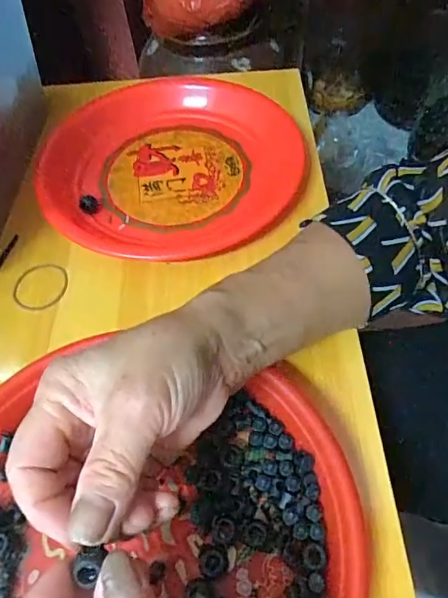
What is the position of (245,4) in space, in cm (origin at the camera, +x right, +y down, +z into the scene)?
(3.5, -48.1, 77.6)

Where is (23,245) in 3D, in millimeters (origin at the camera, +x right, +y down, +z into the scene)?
(-167, -44, 393)

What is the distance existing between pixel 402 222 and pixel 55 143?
0.314 metres

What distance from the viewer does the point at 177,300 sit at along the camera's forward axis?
0.380m

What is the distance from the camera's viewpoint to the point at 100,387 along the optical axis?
0.654 feet

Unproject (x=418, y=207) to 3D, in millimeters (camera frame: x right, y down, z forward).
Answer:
(124, -58, 302)

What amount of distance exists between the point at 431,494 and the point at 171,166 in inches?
14.14

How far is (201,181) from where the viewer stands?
42.2cm

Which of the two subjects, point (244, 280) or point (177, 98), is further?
point (177, 98)

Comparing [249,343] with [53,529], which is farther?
[249,343]

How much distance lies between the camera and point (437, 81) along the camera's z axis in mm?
939

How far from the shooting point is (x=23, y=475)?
0.630 ft

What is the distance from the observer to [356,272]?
28.9 centimetres

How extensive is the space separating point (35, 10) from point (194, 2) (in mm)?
417

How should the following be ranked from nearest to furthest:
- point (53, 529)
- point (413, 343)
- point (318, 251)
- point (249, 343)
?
point (53, 529), point (249, 343), point (318, 251), point (413, 343)

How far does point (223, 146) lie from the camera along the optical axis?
450 mm

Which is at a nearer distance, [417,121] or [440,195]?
[440,195]

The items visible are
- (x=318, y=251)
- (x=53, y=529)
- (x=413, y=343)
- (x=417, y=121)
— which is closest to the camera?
(x=53, y=529)

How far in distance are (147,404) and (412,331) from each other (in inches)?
9.95

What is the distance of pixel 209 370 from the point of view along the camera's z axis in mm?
222

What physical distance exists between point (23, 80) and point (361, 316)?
357 mm

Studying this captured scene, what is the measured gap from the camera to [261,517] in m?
0.262

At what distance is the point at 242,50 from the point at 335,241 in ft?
2.438
